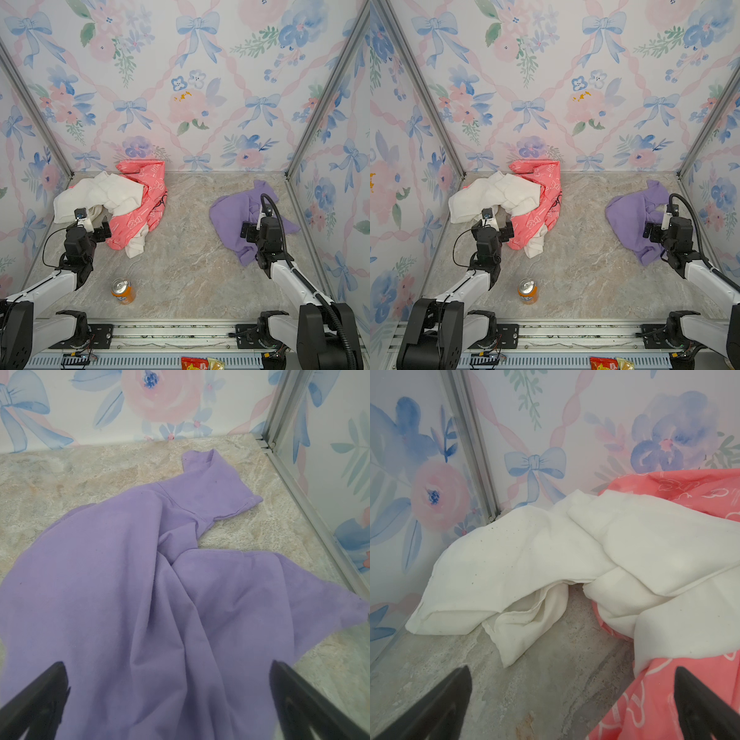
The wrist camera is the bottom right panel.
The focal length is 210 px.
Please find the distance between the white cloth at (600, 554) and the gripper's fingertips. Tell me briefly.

The gap from the gripper tips to the white cloth at (600, 554) is around 6.1 inches.

